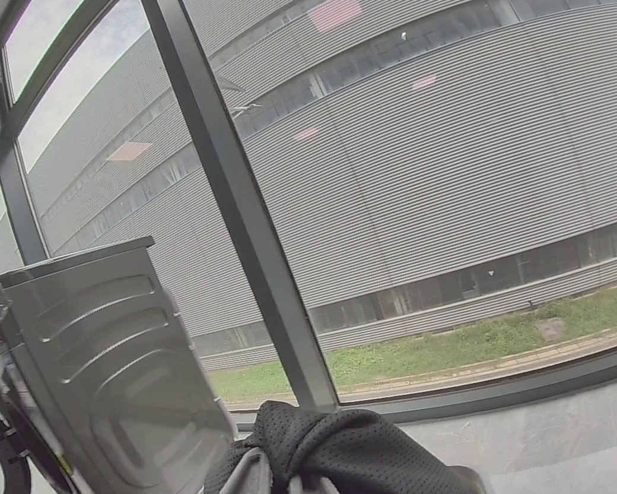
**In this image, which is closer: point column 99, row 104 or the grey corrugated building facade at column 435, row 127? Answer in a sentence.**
The closer one is the grey corrugated building facade at column 435, row 127.

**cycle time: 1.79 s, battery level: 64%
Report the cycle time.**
The cycle time is 1.79 s.

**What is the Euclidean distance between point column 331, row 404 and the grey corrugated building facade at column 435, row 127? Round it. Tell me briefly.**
About 97 cm, straight-line.

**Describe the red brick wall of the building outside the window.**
The building outside isn't red brick; its wall is grey and has a ribbed, corrugated look.

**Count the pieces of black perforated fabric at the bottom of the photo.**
There is one piece of black perforated fabric.

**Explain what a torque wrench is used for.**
A torque wrench is used to tighten bolts or nuts to a specific torque.

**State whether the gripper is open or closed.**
Closed on the fabric, it appears.

